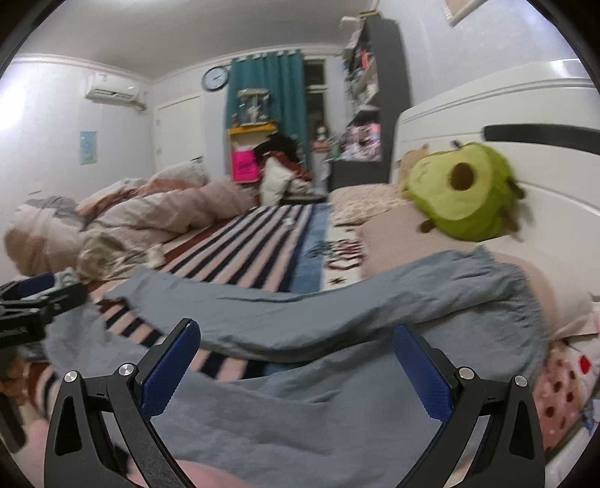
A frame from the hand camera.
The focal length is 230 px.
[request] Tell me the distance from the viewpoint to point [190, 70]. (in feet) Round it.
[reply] 8
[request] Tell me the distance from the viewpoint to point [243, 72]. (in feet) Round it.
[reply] 8
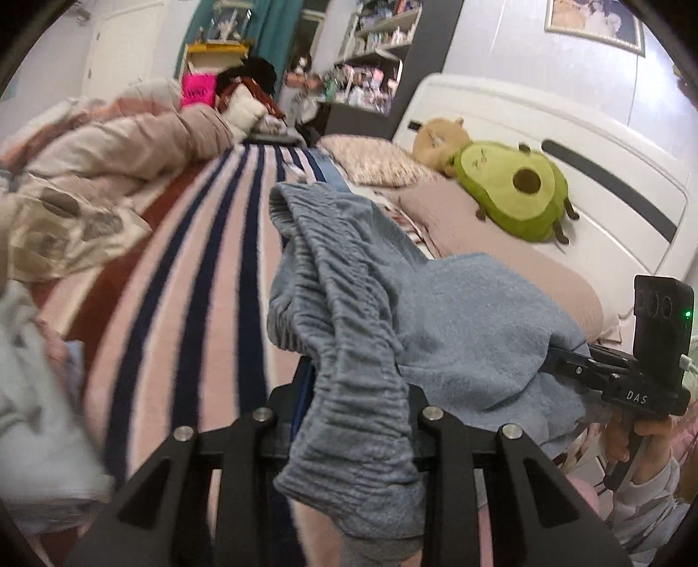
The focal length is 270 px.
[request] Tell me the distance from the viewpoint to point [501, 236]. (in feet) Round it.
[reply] 2
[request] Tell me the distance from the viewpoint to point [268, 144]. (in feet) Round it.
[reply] 5
